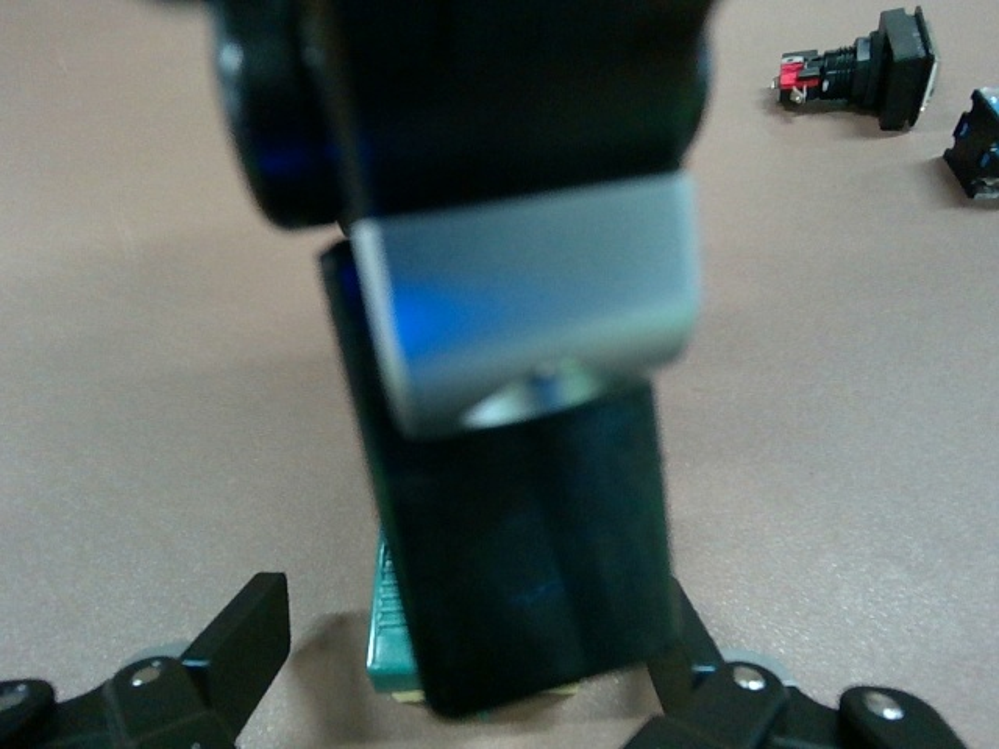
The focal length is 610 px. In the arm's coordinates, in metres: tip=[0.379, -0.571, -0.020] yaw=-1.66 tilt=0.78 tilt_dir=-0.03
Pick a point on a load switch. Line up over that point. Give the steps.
Load switch: at (387, 649)
Spot straight below the gripper: (466, 609)
Offset right in the picture ≈ -0.010 m
Offset up in the picture ≈ -0.021 m
Picture right, in the arm's axes = (cos(yaw), sin(yaw)) = (cos(-1.66), sin(-1.66)) = (-0.089, -0.996)
Picture up, in the arm's axes = (-sin(yaw), cos(yaw)) = (0.996, -0.089)
Move = offset right * picture right + offset up * picture up = -0.010 * (-0.089, -0.996) + (-0.021) * (0.996, -0.089) = (-0.020, 0.012) m
Goal = tip + move = (0.379, -0.571) + (-0.020, 0.012) = (0.359, -0.559) m
Distance to move = sqrt((-0.020)^2 + 0.012^2) = 0.023 m
Already lined up (within 0.02 m)? 0.023 >= 0.02, so no
